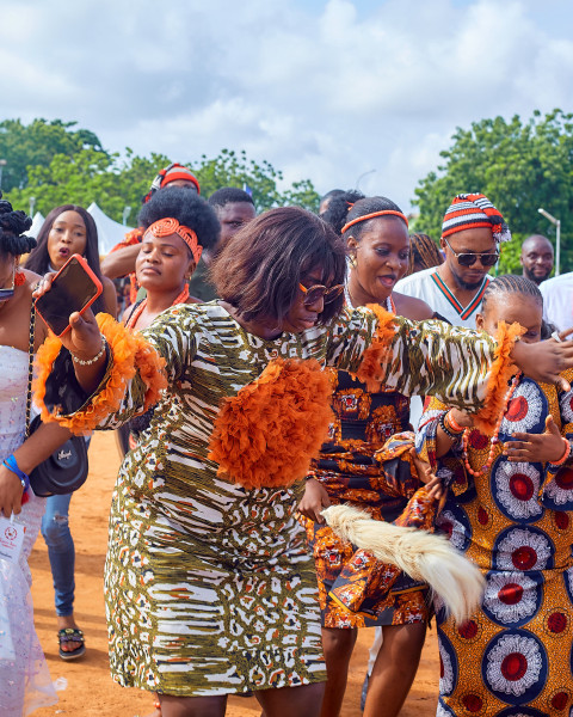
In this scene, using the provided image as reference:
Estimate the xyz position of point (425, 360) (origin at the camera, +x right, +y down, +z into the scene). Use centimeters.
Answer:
(47, 1, 296)

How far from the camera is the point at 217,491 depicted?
272 cm

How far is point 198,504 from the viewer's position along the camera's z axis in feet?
8.91

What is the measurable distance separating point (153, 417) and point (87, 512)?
6.54m

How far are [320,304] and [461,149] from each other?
44.9 m

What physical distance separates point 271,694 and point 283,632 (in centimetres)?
20

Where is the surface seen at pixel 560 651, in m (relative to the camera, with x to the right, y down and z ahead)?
(1.10, 1.17, 3.49)

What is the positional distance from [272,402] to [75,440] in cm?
127

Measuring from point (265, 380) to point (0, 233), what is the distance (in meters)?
1.39

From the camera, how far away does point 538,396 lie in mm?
3541

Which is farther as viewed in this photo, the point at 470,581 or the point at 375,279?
the point at 375,279

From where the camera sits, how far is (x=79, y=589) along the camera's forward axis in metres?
6.67

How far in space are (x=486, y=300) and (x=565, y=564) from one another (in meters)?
1.13

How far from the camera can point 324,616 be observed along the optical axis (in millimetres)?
3779

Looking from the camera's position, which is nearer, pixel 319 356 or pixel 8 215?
pixel 319 356

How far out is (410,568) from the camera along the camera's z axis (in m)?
3.24

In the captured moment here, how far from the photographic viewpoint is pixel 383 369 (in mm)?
2955

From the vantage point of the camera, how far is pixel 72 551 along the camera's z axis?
5.37 meters

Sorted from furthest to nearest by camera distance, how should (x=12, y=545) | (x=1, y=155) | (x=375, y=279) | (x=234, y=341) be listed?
1. (x=1, y=155)
2. (x=375, y=279)
3. (x=12, y=545)
4. (x=234, y=341)

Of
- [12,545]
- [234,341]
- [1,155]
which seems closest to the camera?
[234,341]

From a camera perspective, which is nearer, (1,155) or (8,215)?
(8,215)

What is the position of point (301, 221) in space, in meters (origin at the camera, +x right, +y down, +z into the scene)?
(0.05, -0.43, 2.77)

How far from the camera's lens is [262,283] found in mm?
2660
